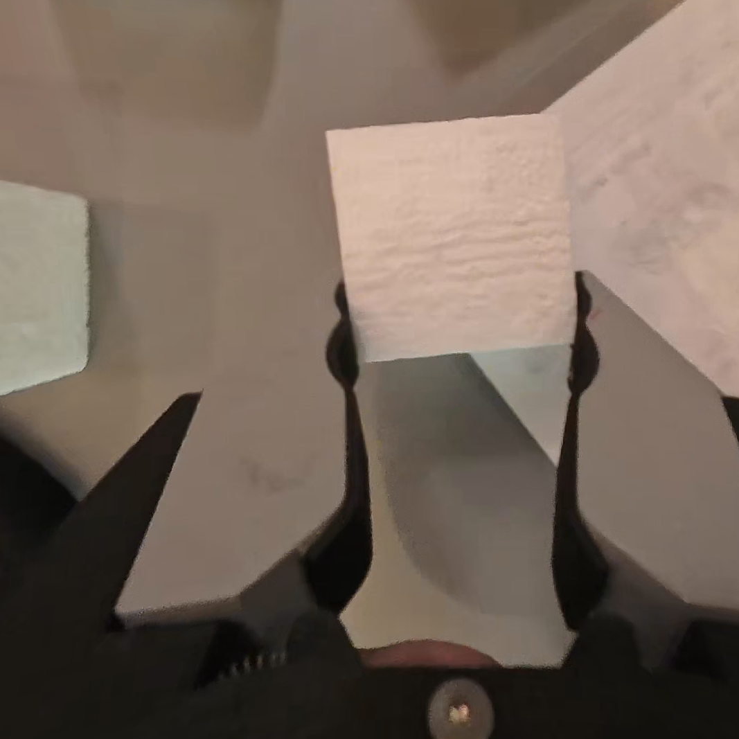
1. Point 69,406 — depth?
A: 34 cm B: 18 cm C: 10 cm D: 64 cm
B: 18 cm
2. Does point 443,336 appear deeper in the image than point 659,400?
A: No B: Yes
B: Yes
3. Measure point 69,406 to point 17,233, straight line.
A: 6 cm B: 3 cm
A: 6 cm
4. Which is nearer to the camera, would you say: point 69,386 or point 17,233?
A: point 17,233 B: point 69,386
A: point 17,233
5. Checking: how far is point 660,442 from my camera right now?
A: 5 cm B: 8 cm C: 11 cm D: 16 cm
B: 8 cm
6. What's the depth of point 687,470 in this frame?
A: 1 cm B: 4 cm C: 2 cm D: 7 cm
D: 7 cm
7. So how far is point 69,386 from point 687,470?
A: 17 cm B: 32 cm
A: 17 cm
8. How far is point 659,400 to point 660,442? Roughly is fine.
1 cm.
